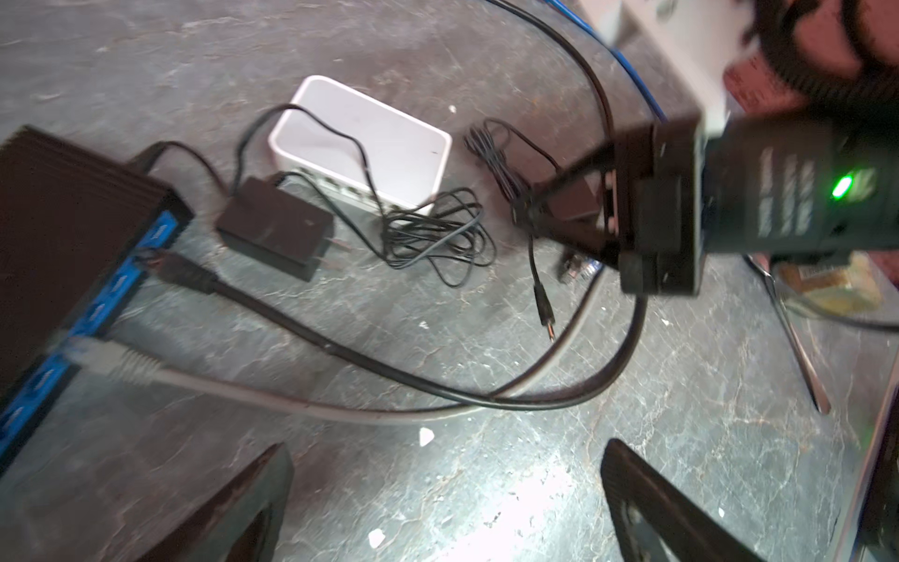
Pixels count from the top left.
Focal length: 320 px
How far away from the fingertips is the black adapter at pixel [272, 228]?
140 millimeters.
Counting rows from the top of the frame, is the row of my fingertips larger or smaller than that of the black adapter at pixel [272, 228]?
Larger.
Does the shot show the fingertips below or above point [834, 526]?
Above.
